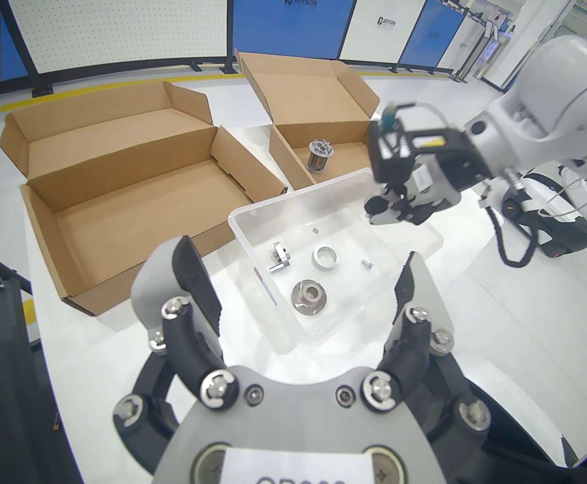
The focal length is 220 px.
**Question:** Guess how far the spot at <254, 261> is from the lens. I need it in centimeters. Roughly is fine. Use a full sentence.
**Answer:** In this image, the depth of the spot at <254, 261> is roughly 27 cm.

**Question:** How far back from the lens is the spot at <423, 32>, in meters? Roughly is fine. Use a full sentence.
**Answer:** Seen from the camera, the spot at <423, 32> lies at a depth of 2.95 m.

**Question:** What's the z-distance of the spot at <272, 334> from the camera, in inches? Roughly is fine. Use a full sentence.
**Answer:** The spot at <272, 334> has a depth from the camera of 12 in.

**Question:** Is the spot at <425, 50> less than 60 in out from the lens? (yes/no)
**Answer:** No.

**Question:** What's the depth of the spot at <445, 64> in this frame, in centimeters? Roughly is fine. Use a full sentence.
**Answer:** The spot at <445, 64> is at a depth of 374 cm.

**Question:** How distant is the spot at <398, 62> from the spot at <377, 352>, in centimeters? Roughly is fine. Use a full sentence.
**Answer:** The segment joining the spot at <377, 352> and the spot at <398, 62> has a length of 428 cm.

